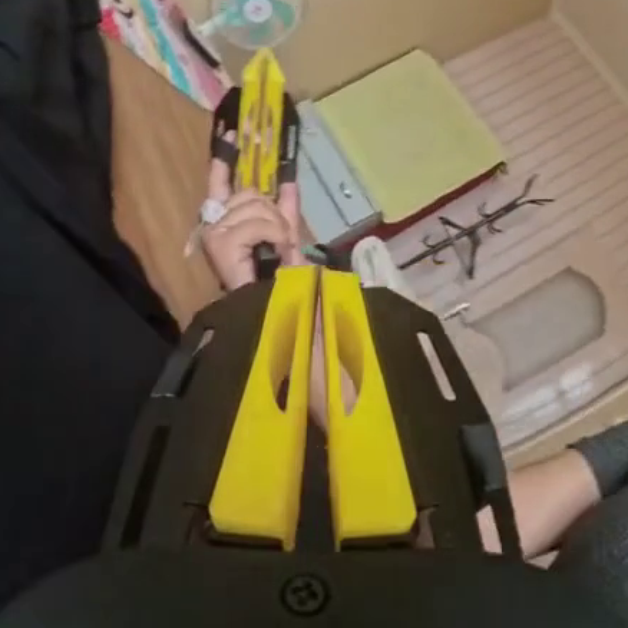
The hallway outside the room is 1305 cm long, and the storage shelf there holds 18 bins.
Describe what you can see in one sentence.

Past a pair of yellow gripper fingers, a person's hand is near a second yellow and black gripper, in a room with a fan, a yellow-green topped piece of furniture and a black rack with hooks.

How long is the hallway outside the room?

1305 cm

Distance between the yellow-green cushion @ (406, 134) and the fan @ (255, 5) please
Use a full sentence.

Going straight from the yellow-green cushion @ (406, 134) to the fan @ (255, 5) covers 1.37m.

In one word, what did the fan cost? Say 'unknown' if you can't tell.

Unknown

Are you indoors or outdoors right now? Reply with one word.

Indoors

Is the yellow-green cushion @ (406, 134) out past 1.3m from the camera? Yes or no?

Yes.

